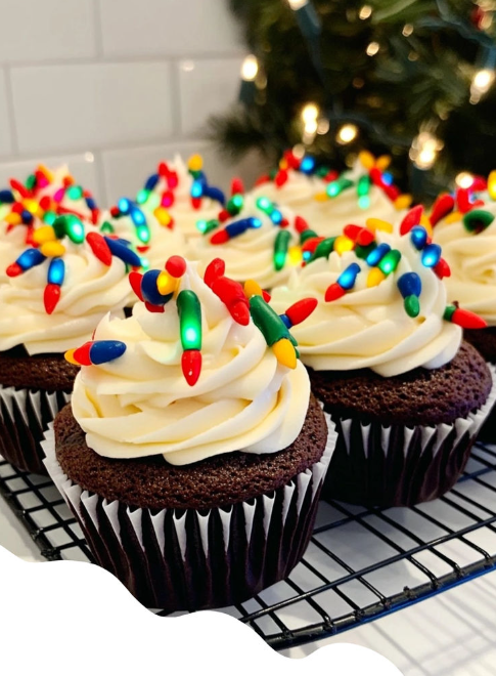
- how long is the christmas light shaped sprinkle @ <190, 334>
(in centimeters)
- about 2.2 cm
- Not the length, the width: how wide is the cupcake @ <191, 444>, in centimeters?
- about 6.9 cm
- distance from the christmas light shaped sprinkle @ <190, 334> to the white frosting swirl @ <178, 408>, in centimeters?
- about 1.9 cm
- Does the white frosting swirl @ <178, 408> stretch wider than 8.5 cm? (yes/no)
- no
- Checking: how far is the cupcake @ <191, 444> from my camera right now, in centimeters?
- about 27.1 cm
